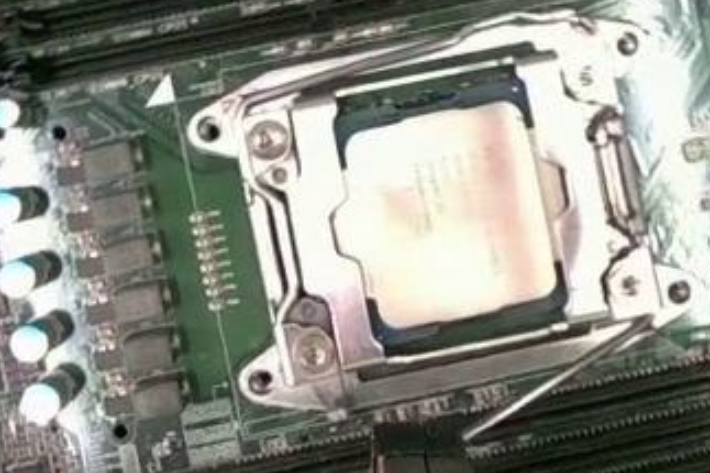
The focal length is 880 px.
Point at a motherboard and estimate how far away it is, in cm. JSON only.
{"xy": [168, 170], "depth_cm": 19.0}
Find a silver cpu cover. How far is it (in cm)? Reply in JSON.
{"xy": [451, 214], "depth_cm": 18.4}
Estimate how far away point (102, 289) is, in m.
0.188
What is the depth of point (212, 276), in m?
0.190
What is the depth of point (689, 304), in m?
0.193
